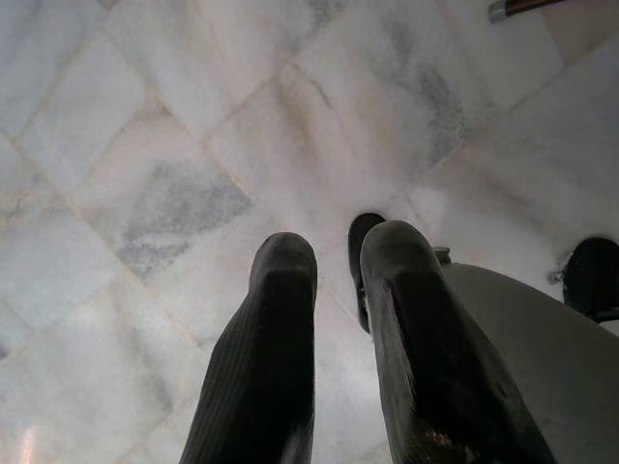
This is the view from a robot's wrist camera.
How far back from the lens is the point at (107, 243)? Approximately 679 mm.
What's the depth of the point at (427, 251) in this frame? Approximately 86 mm.
From where the camera sits, does the point at (171, 46) lie nearer than the point at (308, 447)? True or false? false
camera to the point at (311, 215) distance pls Close to 632 mm.
